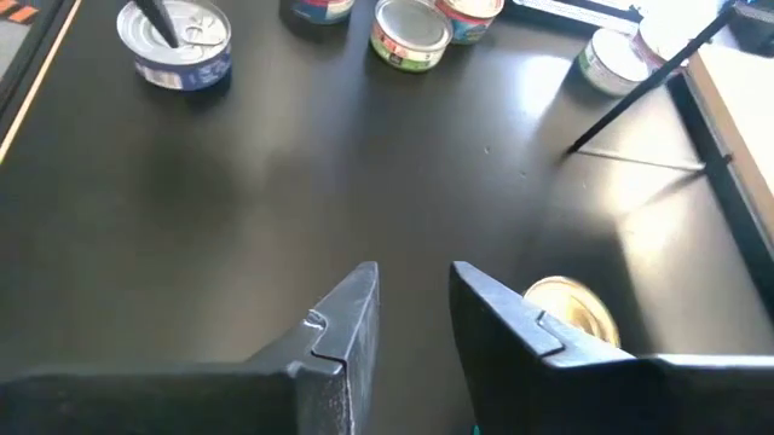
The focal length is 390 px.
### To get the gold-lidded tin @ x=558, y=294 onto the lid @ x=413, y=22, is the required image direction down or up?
up

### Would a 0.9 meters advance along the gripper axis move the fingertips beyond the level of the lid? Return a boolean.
true

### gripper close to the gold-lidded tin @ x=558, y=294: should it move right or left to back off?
left

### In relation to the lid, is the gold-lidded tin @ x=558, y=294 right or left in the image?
right

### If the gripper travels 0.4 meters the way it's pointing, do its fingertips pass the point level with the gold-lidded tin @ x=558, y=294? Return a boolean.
true

